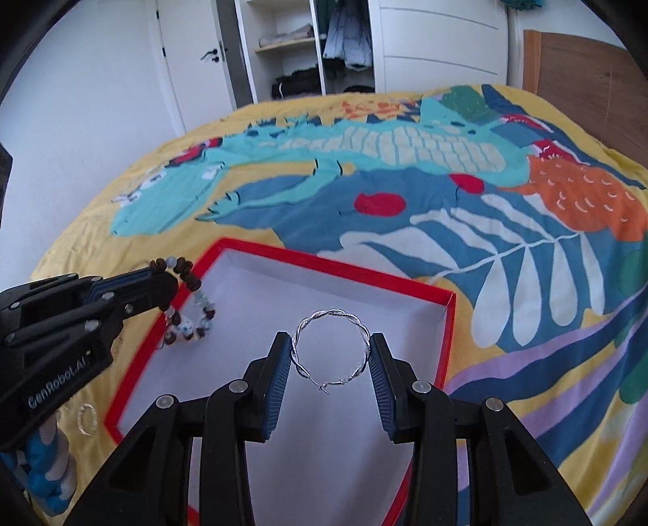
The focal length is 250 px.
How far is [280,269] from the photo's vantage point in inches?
8.11

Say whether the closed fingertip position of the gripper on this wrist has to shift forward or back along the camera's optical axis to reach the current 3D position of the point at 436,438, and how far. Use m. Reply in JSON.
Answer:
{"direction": "back", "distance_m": 0.076}

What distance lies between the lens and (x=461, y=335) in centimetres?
16.2

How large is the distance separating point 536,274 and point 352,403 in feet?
0.683

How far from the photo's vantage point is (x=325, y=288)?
0.653 feet

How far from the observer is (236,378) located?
0.164 m

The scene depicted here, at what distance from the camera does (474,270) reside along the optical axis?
0.200 meters

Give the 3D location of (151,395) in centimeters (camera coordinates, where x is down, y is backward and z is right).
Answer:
(10.2, -15.5, -15.2)

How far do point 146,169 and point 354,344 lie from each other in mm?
883

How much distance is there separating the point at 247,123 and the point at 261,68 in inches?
31.50

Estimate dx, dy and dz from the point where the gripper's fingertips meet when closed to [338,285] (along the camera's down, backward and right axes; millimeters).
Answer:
(-29, -62, 6)

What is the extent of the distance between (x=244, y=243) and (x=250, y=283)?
0.037m

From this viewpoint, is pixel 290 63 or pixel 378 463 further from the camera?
pixel 290 63

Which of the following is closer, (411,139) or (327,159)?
(327,159)

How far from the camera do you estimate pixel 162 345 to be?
0.168 meters

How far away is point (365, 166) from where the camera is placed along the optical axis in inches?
13.70

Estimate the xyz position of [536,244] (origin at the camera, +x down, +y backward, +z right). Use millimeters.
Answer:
(-36, -205, 229)

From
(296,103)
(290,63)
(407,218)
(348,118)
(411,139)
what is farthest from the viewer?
(290,63)

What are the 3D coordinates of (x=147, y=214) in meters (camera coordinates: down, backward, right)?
(-0.118, -0.371, -0.345)

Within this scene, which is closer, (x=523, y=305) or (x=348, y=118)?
(x=523, y=305)

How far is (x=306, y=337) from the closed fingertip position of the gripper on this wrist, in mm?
59

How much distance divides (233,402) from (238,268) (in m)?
0.174

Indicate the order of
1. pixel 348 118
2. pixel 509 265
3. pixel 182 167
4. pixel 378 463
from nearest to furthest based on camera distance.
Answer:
pixel 378 463, pixel 509 265, pixel 182 167, pixel 348 118

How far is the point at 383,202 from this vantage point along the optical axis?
0.286 m

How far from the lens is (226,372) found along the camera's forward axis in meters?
0.168

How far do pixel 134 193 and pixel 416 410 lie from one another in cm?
72.2

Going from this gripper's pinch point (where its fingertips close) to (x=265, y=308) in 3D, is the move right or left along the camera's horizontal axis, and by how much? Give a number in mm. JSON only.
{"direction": "left", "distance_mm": 55}
